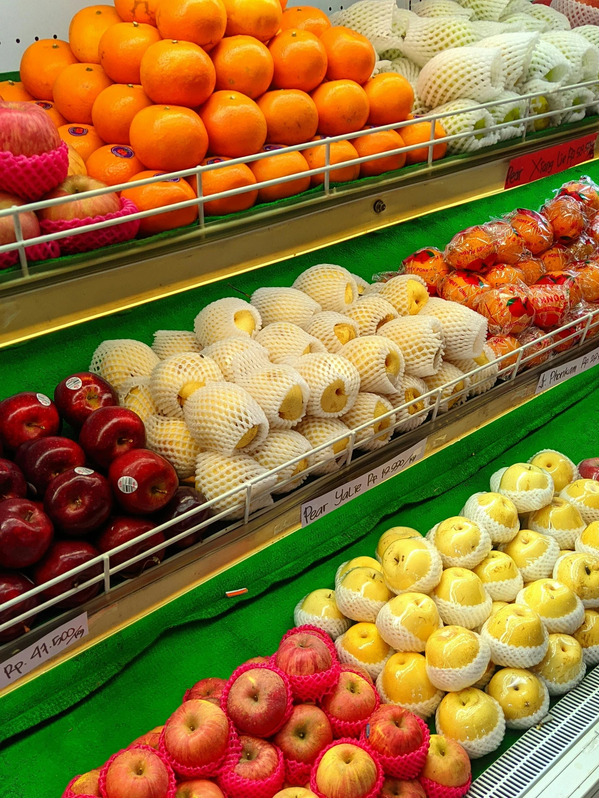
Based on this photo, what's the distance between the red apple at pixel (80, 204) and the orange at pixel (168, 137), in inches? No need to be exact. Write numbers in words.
five inches
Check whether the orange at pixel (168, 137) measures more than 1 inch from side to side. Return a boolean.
true
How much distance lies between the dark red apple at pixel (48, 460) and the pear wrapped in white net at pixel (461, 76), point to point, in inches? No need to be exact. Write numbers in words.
twenty-eight inches
